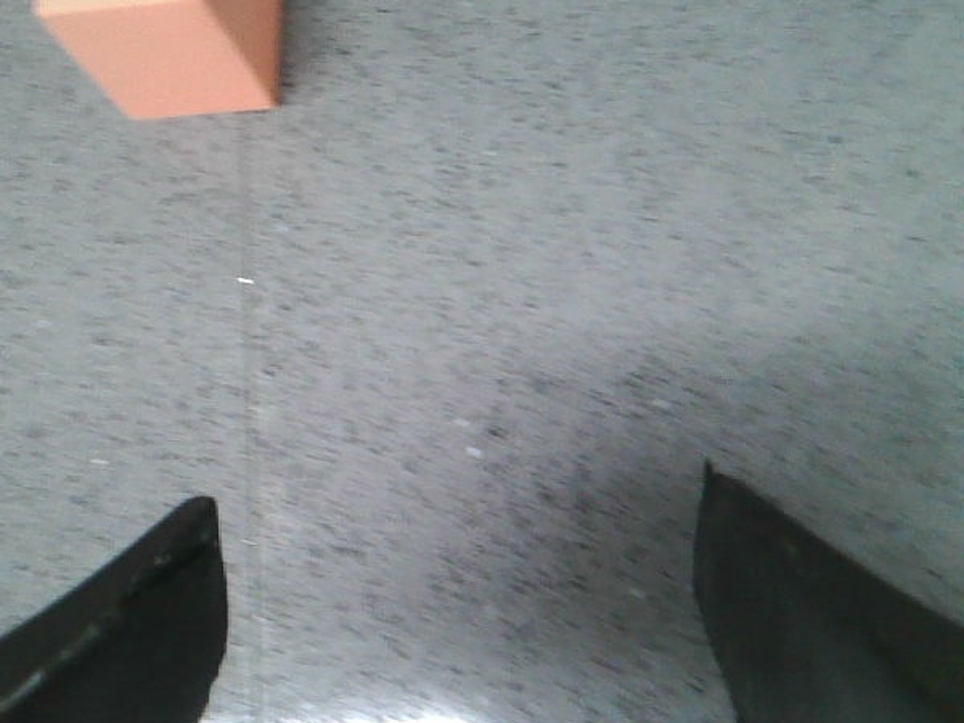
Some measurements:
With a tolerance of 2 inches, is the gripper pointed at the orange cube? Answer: No.
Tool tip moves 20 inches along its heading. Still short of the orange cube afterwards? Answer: No.
